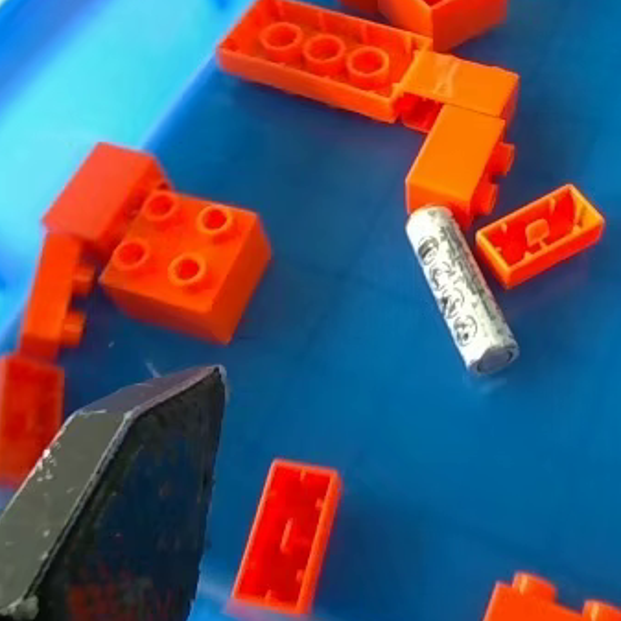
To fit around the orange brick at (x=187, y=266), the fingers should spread 3.4 cm.
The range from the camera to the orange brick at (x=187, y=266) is 17.6 cm.
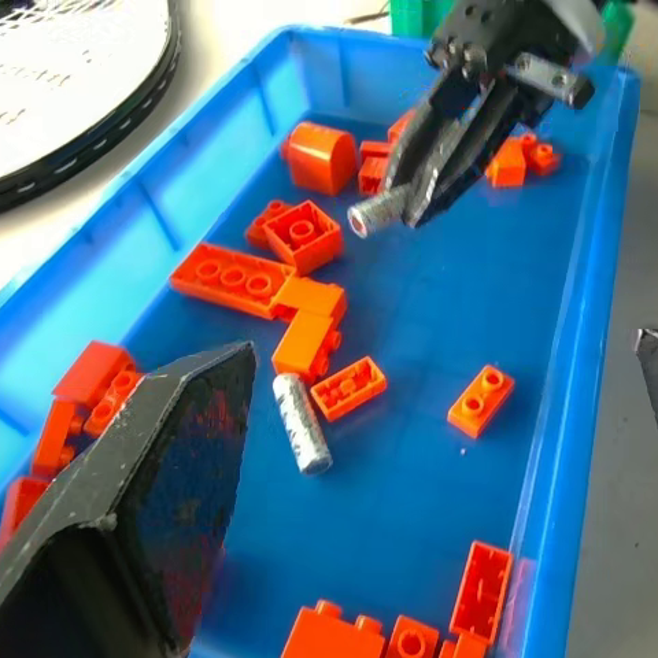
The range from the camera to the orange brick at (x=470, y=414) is 22.4 cm.
